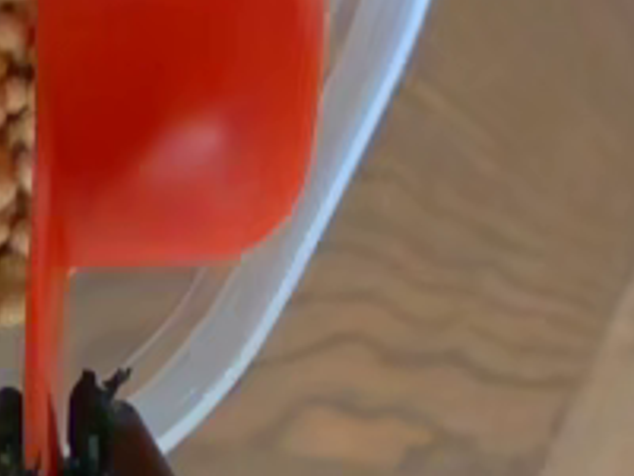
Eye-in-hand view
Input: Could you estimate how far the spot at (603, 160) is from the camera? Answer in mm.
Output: ~492 millimetres
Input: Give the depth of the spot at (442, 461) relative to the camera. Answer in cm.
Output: ~47.4 centimetres
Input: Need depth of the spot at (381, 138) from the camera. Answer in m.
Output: ~0.327 metres
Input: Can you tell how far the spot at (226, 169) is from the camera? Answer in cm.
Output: ~10.1 centimetres
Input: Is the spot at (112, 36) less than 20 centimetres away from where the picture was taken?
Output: yes
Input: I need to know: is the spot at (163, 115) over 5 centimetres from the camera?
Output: yes
